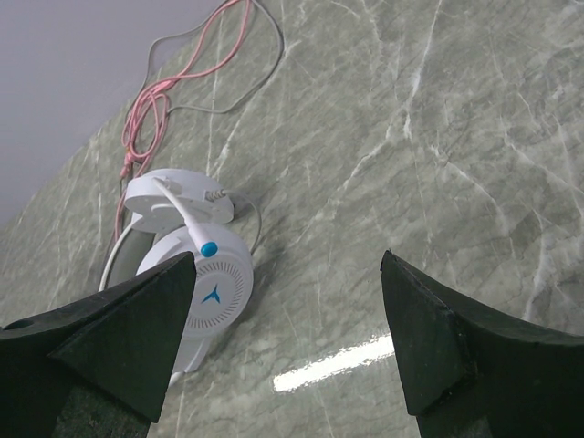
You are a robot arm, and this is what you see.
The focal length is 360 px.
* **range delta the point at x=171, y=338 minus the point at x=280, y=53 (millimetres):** -294
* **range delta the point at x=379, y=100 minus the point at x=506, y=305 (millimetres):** 102
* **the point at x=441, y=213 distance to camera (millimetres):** 249
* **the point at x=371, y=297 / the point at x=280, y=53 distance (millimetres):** 304
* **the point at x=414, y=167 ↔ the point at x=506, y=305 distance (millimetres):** 115
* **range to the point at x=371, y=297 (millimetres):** 260
